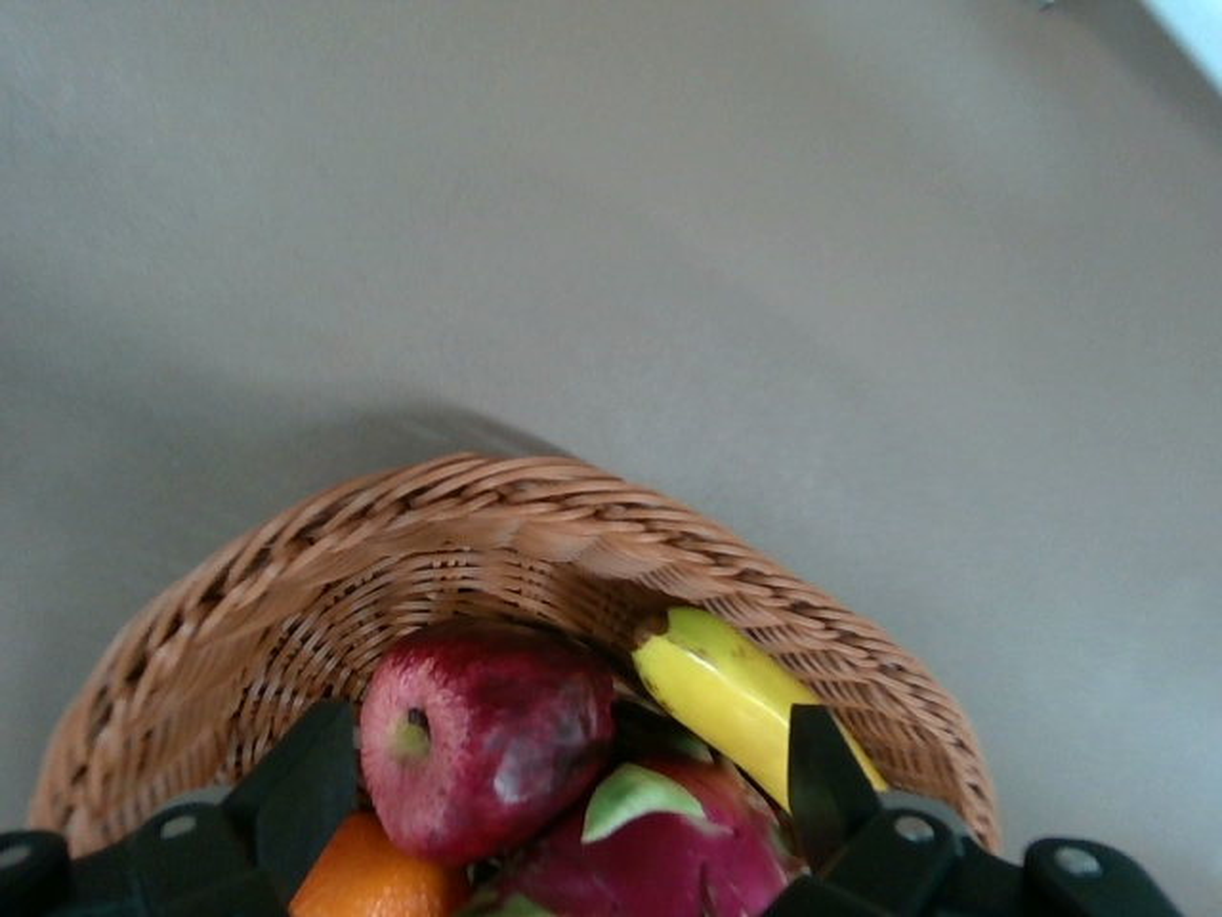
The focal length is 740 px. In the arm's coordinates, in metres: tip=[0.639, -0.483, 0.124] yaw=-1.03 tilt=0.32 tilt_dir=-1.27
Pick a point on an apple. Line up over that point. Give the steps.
Apple: at (485, 715)
Going straight down, the gripper lands at: (509, 620)
Offset right in the picture: about -0.013 m
Offset up in the picture: about -0.016 m
Picture right, in the arm's axes = (cos(yaw), sin(yaw)) = (cos(-1.03), sin(-1.03)) = (0.515, -0.857)
Picture up, in the arm's axes = (-sin(yaw), cos(yaw)) = (0.857, 0.515)
Move = offset right * picture right + offset up * picture up = -0.013 * (0.515, -0.857) + (-0.016) * (0.857, 0.515) = (-0.020, 0.003) m
New position = tip + move = (0.639, -0.483) + (-0.020, 0.003) = (0.619, -0.480) m
Length of the move = sqrt((-0.020)^2 + 0.003^2) = 0.02022 m
Lined up already (within 0.02 m)? 0.02022 >= 0.02, so no
